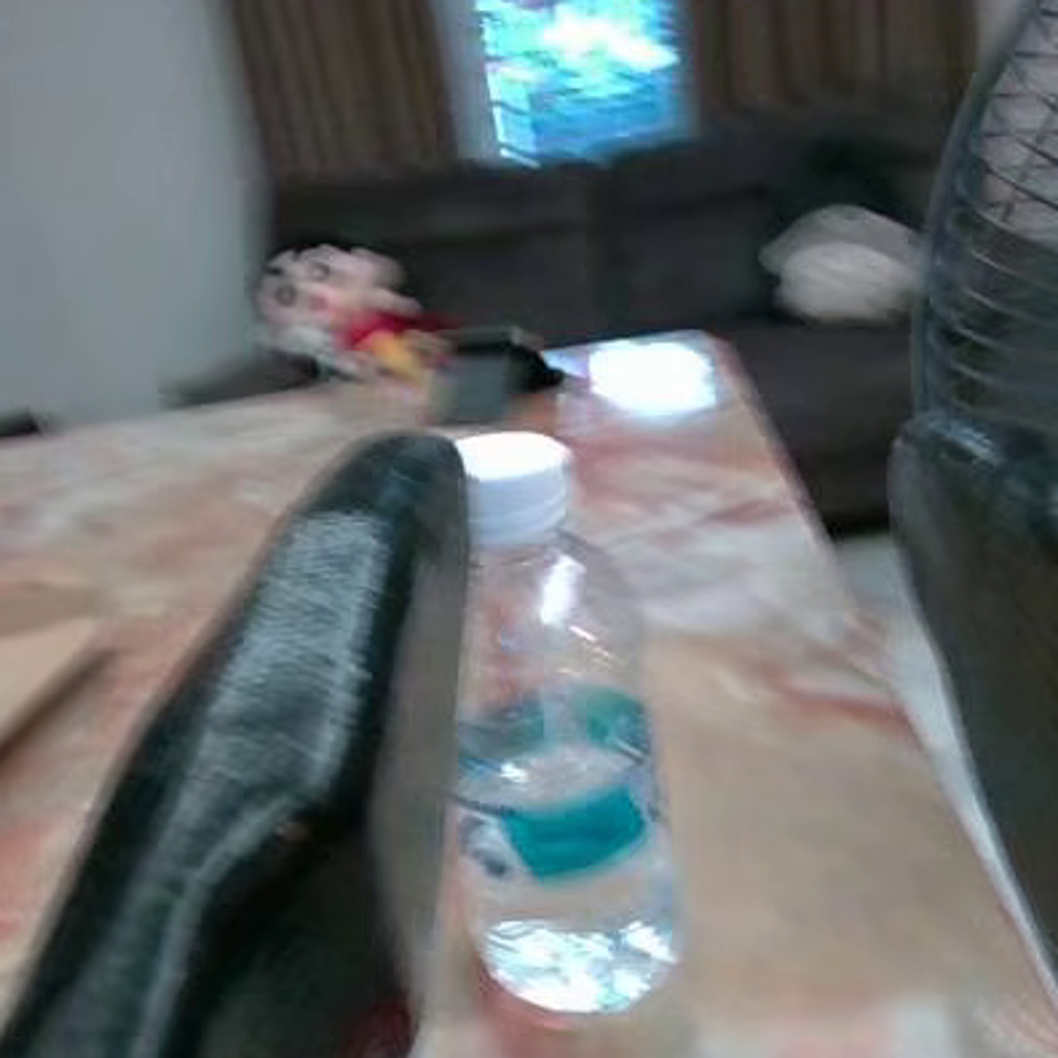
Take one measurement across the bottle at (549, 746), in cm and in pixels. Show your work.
Real size ≈ 13.7 cm
Endpoints: (508, 434), (585, 1011)
Size in pixels = sqrt((585 - 508)^2 + (1011 - 434)^2) = 582 px
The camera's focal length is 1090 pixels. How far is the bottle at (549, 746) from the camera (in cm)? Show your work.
Distance from the camera = focal length * real size / size in pixels = 1090 * 13.7 / 582 = 25.7 cm
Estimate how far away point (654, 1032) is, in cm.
26.2
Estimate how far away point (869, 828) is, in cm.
32.3
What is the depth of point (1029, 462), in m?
0.075
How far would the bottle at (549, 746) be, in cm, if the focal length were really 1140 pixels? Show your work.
Distance from the camera = focal length * real size / size in pixels = 1140 * 13.7 / 582 = 26.8 cm
